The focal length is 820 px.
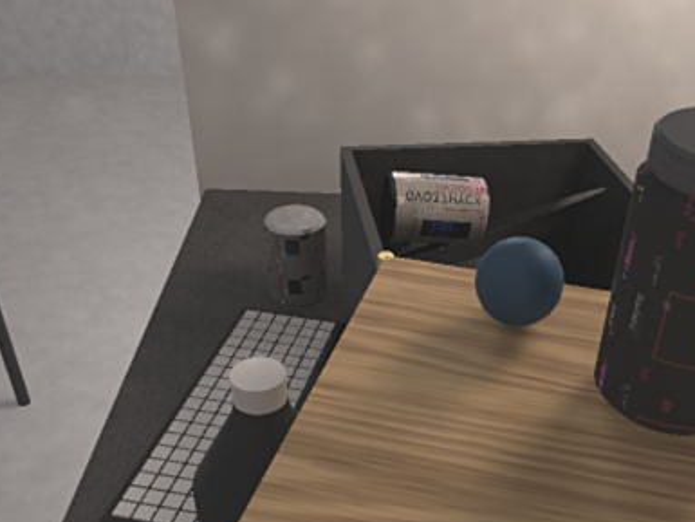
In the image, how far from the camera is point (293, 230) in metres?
1.009

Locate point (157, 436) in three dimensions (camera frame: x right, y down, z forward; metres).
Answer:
(-0.189, 0.177, 0.841)

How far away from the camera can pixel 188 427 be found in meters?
0.852

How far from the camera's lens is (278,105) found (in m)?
1.281

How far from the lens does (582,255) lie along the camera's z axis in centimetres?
99.4

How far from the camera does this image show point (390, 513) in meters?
0.295

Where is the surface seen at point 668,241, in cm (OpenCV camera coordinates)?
(11.5, -0.8, 28.8)

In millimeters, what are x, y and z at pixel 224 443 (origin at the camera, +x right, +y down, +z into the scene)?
(-68, 101, 459)

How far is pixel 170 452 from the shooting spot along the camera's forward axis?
0.817 meters

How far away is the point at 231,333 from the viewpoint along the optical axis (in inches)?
38.92

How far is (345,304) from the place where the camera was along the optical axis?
1.018 m

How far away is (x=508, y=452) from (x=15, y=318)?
86.12 inches

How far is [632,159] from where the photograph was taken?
128.2cm
